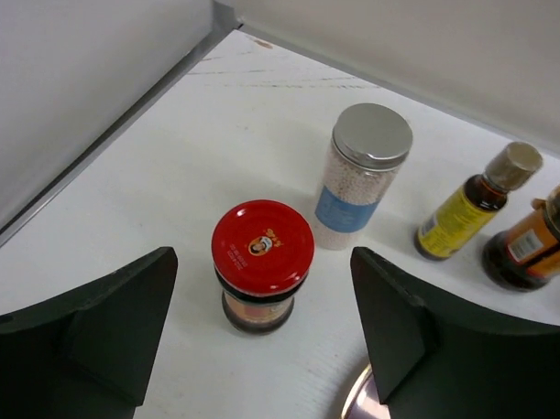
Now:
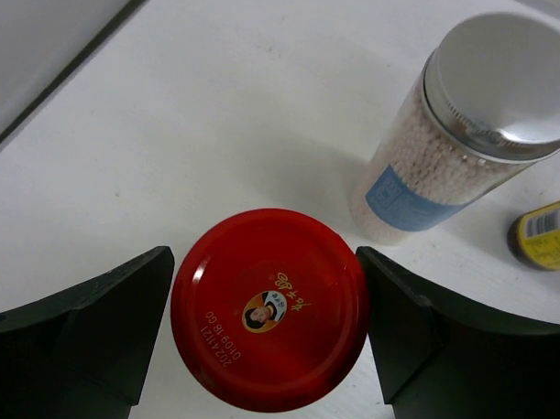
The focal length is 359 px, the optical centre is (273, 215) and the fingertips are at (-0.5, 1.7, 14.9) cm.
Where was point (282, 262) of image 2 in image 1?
[270, 224]
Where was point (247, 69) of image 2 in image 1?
[227, 140]
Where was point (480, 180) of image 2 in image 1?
[369, 184]
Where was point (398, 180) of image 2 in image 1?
[330, 193]
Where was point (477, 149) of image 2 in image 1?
[364, 166]
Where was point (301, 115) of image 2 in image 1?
[268, 169]
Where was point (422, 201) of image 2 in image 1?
[344, 204]
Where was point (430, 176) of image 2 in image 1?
[345, 187]
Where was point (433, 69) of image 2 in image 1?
[336, 132]
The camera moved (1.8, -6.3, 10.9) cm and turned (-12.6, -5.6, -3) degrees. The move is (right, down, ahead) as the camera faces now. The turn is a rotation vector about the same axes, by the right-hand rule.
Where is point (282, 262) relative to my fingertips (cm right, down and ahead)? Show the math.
In image 1: (270, 224)
Lens distortion: small
Without the rotation = (270, 224) rotated by (12.6, 5.6, 3) degrees = (307, 145)
Shift in y = 145 - 262 = -117 px
Pixels from centre = 145 - 215 = -70 px
Depth = (focal length * move down - pixels from centre * move ahead) / shift = (359 * (-6.3) - (-70) * 10.9) / (-117) = (-2261.7 - (-763)) / (-117) = -1498.7 / (-117) = 12.8 cm
Right of the camera = (x - centre x) * depth / focal length = (282 - 273) * 12.8 / 359 = 0.3 cm
Down from the camera = (y - centre y) * depth / focal length = (262 - 215) * 12.8 / 359 = 1.7 cm
From the fingertips = (right, down, depth) - fingertips = (0.3, 1.7, 12.8) - (-0.5, 1.7, 14.9) = (0.8, 0.0, -2.1) cm
Between the fingers? maybe
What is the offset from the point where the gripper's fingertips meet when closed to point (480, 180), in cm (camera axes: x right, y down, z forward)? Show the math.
In image 1: (369, 184)
Lens distortion: small
Without the rotation = (369, 184) rotated by (12.6, 5.6, 3) degrees = (417, 106)
Shift in y = 106 - 180 = -74 px
Pixels from centre = 106 - 215 = -109 px
Depth = (focal length * move down - pixels from centre * move ahead) / shift = (359 * (-6.3) - (-109) * 10.9) / (-74) = (-2261.7 - (-1188.1)) / (-74) = -1073.6 / (-74) = 14.5 cm
Right of the camera = (x - centre x) * depth / focal length = (480 - 273) * 14.5 / 359 = 8.4 cm
Down from the camera = (y - centre y) * depth / focal length = (180 - 215) * 14.5 / 359 = -1.4 cm
From the fingertips = (right, down, depth) - fingertips = (8.4, -1.4, 14.5) - (-0.5, 1.7, 14.9) = (8.9, -3.1, -0.4) cm
Between the fingers? no
